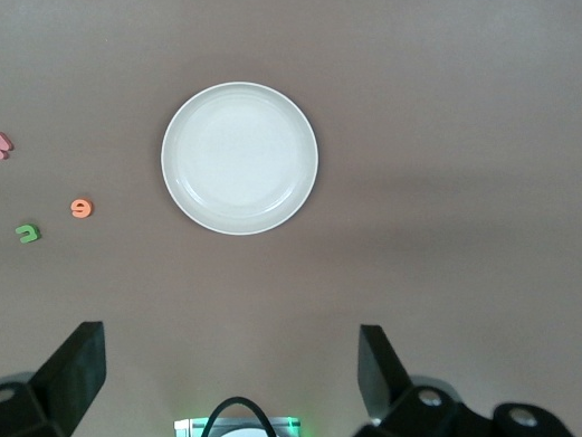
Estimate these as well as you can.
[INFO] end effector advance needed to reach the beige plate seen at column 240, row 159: 0.41 meters
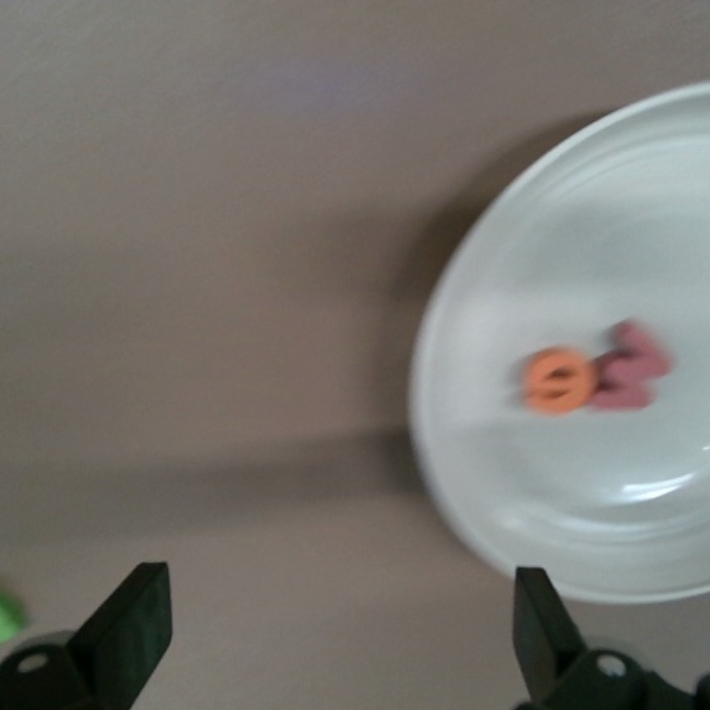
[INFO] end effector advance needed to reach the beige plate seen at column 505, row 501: 0.07 meters
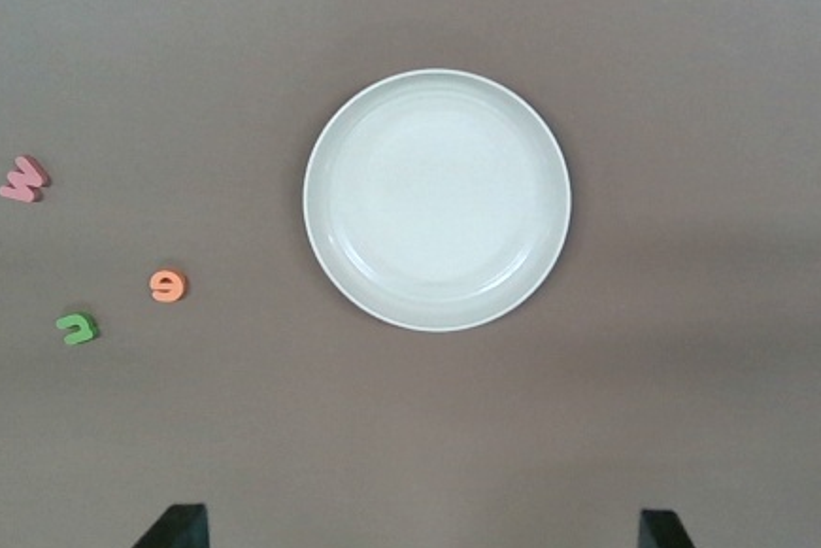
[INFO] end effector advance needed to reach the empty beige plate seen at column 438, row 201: 0.41 meters
